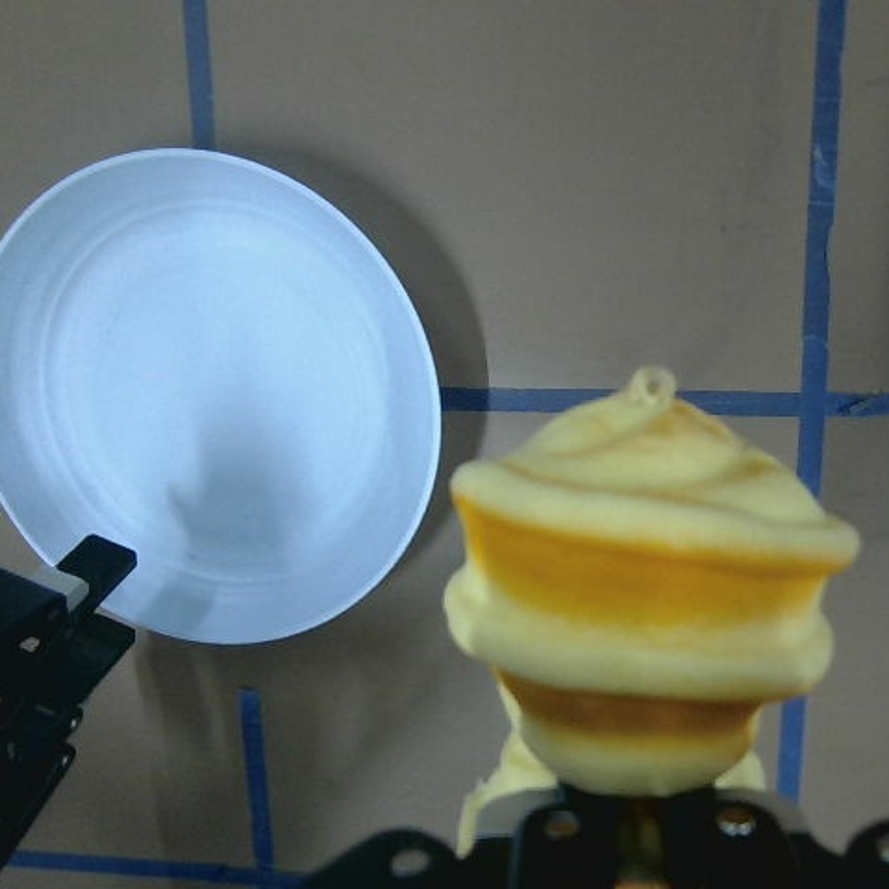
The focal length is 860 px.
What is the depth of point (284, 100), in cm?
34.2
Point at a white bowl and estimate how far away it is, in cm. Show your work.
Location: (204, 389)
Opposite edges: (6, 236), (401, 554)
Size in pixels = sqrt((401 - 6)**2 + (554 - 236)**2) = 507 px
Actual size ~ 19.7 cm
Distance from the camera = focal length * actual size / size in pixels = 860 * 19.7 / 507 = 33.4 cm
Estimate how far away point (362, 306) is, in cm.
35.3
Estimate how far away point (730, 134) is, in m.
0.326
